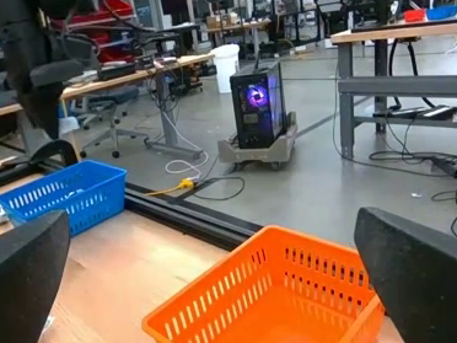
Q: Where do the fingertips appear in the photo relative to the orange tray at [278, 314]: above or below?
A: above
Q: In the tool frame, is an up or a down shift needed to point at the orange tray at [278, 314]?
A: down
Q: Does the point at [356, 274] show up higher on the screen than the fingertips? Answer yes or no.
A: no
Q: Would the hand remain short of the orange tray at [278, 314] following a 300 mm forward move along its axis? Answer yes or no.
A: no
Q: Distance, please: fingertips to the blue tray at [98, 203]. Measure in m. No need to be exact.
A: ~0.43 m
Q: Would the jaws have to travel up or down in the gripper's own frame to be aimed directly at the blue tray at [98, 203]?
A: down
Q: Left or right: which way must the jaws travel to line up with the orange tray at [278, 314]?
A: right
